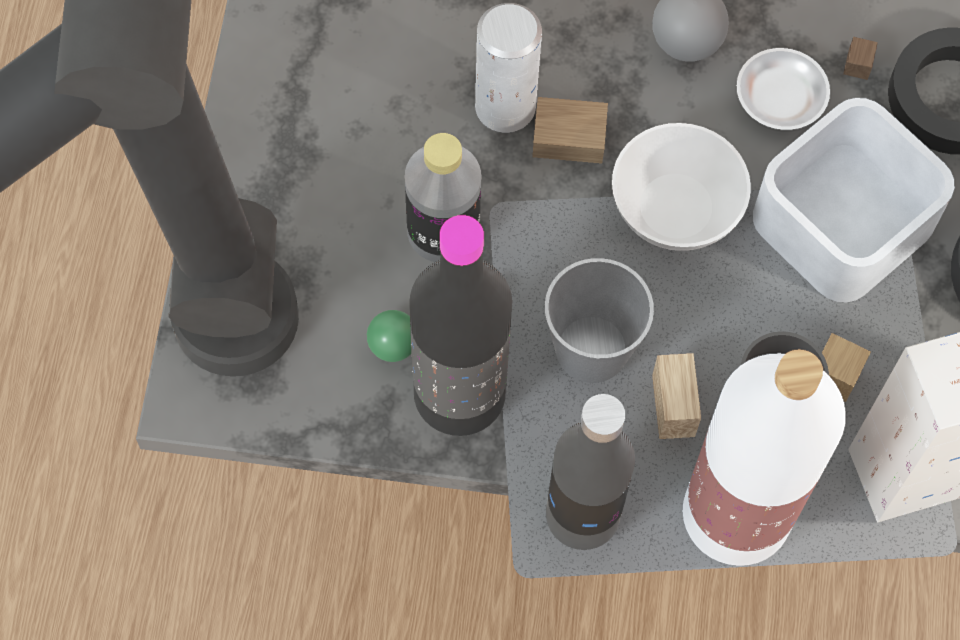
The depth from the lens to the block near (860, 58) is 5.7 ft.
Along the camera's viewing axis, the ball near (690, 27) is 5.6 ft out.
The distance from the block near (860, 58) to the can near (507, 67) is 1.1 ft.
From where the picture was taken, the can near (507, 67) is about 5.3 ft away.
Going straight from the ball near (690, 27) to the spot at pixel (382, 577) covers 3.4 ft.
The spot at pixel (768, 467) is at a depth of 4.4 ft.
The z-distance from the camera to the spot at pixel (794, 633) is 8.1 ft.
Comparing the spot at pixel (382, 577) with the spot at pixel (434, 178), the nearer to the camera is the spot at pixel (434, 178).
